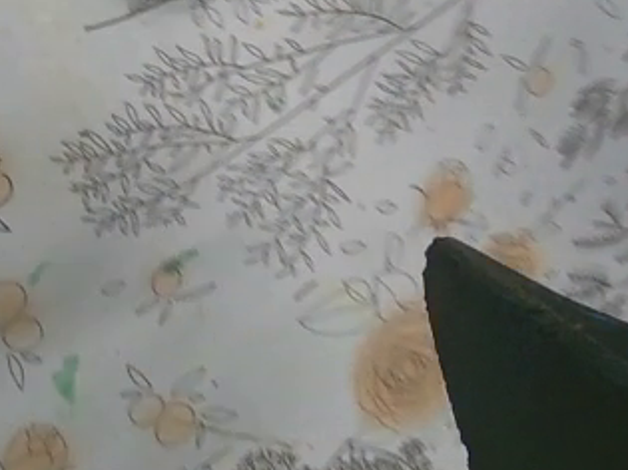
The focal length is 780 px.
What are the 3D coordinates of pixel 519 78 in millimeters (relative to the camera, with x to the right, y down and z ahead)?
(63, -48, 248)

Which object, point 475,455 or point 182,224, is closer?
point 475,455

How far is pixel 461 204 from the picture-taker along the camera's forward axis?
9.79 inches

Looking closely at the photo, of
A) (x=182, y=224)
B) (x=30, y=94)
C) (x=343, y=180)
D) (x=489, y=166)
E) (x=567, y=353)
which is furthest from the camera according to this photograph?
(x=489, y=166)

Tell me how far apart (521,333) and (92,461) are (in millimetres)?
139

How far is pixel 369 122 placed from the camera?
0.23 meters

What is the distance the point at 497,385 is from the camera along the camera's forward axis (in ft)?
0.40

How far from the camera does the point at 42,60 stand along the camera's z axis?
17.6 centimetres

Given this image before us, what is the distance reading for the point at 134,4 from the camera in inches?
7.24

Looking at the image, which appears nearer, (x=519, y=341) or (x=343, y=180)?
(x=519, y=341)

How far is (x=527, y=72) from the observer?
249 millimetres

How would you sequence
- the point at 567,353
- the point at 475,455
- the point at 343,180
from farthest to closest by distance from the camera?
1. the point at 343,180
2. the point at 475,455
3. the point at 567,353

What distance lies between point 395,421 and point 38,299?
0.401ft

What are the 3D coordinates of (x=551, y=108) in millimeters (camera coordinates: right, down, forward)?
(74, -40, 257)

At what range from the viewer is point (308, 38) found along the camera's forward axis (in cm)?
20.9

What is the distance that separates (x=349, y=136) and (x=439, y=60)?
3.6 cm

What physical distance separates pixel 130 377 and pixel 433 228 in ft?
0.33

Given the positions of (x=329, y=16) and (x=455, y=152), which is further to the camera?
(x=455, y=152)

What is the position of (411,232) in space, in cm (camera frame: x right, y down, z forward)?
(2.9, -0.1, 24.2)

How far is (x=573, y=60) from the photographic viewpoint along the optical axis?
0.26 metres

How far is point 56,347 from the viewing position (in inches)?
7.74

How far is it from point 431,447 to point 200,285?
0.10m

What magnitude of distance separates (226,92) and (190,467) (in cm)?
10.6
